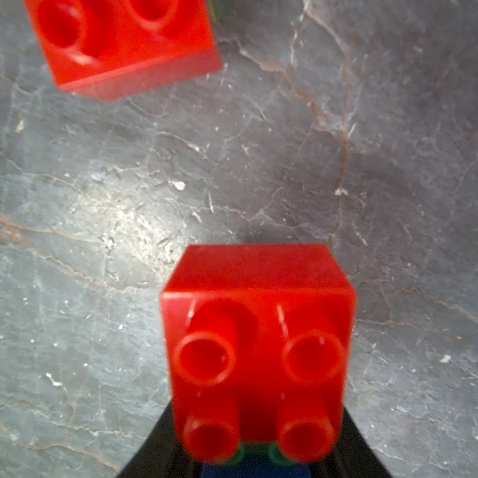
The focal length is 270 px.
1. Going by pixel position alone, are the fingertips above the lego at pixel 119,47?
no
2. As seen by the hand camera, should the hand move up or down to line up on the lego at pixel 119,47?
up
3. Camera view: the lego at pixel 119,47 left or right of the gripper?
left
